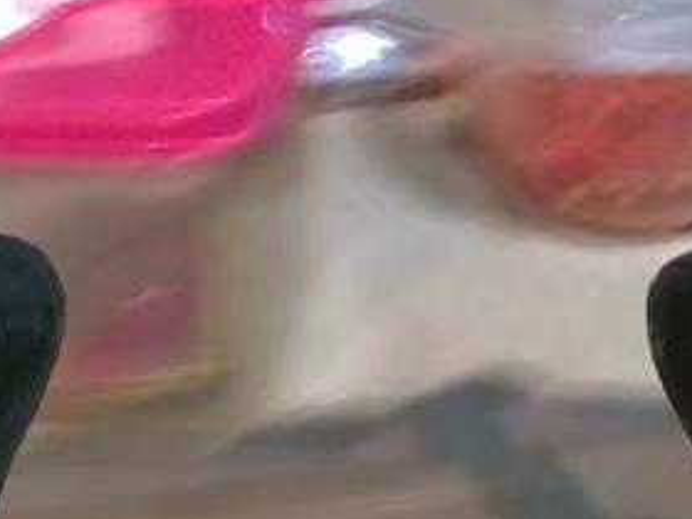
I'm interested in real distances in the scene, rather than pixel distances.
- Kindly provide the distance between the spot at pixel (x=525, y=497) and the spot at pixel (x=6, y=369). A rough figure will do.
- Estimated: 25 centimetres.
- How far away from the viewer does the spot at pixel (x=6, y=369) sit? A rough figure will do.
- Its depth is about 9 centimetres.
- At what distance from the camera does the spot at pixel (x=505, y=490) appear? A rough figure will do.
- I'd say 31 centimetres.
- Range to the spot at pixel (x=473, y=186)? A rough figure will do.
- It's about 31 centimetres away.
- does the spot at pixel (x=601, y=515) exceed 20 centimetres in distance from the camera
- yes
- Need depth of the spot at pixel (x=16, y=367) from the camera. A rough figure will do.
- It's roughly 9 centimetres from the lens.
